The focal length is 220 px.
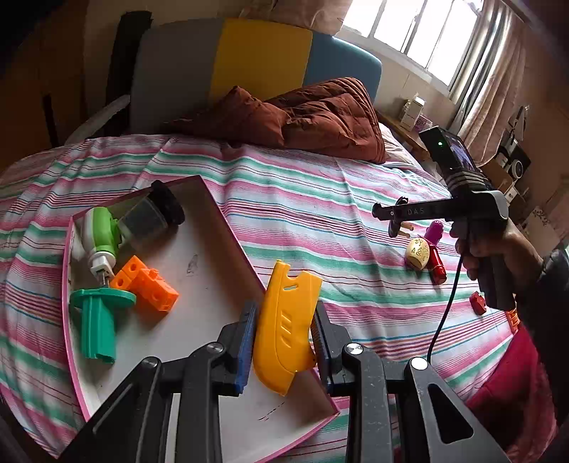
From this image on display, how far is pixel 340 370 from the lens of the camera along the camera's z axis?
6.8 cm

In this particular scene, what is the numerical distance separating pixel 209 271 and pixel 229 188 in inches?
5.39

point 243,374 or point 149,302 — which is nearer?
point 243,374

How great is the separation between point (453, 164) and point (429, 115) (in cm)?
153.9

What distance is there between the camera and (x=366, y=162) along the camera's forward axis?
0.480 metres

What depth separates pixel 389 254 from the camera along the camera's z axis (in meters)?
0.296

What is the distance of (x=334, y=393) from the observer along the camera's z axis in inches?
2.46

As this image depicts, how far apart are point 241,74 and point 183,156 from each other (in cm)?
61.8

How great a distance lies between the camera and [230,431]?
0.398 feet

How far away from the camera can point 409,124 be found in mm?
894

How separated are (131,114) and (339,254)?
100.4 centimetres

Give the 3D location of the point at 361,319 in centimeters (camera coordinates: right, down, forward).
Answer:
(8.4, 7.5, 21.4)

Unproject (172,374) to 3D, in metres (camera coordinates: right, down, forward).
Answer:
(-0.039, 0.045, 0.061)

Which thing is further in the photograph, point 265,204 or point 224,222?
point 265,204

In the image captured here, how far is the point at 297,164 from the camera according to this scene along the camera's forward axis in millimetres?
378

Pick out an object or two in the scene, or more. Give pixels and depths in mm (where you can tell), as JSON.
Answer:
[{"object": "dark cup", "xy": [147, 218], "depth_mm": 179}, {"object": "orange block", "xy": [148, 283], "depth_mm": 158}, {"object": "green peg", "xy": [96, 321]}]

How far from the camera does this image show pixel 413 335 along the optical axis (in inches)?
8.50

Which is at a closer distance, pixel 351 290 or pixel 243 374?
pixel 243 374
